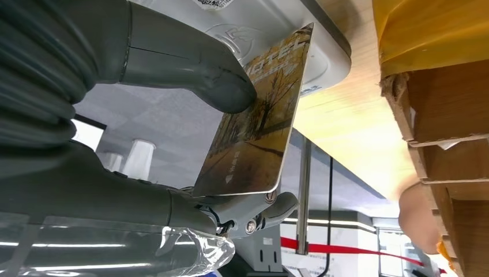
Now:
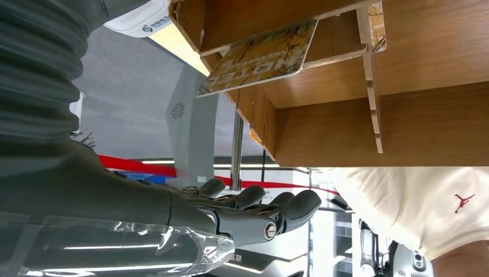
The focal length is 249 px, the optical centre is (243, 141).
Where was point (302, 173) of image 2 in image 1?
[369, 233]
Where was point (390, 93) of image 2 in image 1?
out of view
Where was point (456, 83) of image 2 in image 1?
out of view
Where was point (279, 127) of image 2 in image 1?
[463, 228]
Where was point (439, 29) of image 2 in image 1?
out of view
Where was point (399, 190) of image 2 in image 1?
out of view
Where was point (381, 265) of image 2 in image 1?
out of view
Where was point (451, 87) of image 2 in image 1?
out of view
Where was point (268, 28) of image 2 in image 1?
out of view
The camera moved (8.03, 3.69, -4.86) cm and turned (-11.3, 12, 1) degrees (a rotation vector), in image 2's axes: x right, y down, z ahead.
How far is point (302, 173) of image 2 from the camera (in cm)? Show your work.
In image 1: (369, 233)
Lens distortion: small
With the camera's turn undone = (369, 233) rotated by (11.3, -12, -1) degrees = (306, 174)
Shift in x = 306 - 302 = 4 px, too small to triangulate
Depth by eye ~ 559.5 cm
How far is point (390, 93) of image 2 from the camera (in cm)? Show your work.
In image 1: out of view, so can't triangulate
Depth by eye ~ 21.3 cm
